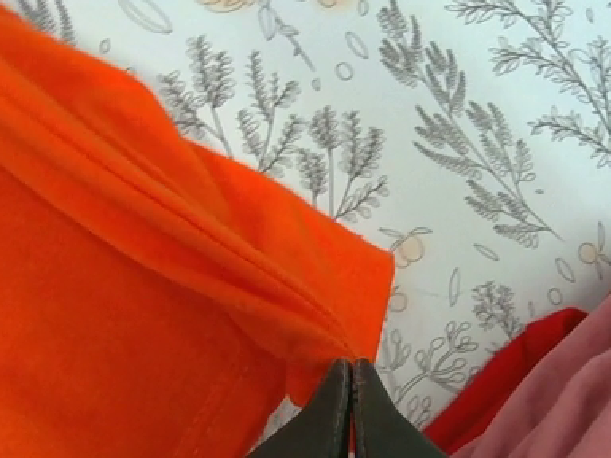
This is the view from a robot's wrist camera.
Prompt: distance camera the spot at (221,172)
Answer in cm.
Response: 21.3 centimetres

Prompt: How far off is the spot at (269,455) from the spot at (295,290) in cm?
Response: 9.9 centimetres

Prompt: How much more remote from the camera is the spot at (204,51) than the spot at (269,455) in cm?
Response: 14.1 centimetres

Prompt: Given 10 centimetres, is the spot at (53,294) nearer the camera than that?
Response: no

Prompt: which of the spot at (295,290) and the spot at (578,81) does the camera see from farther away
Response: the spot at (578,81)

